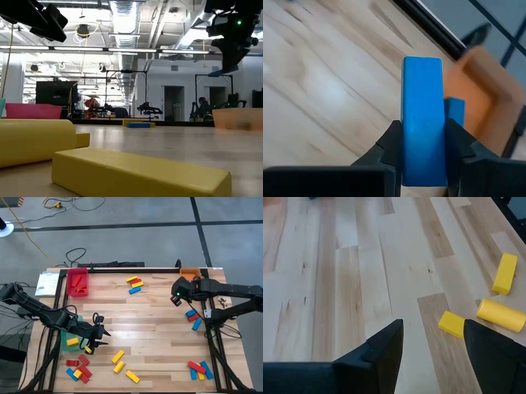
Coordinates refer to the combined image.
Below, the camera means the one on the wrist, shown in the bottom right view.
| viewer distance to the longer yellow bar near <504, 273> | 28.9 centimeters |
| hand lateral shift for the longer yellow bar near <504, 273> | Right by 13.0 centimeters |
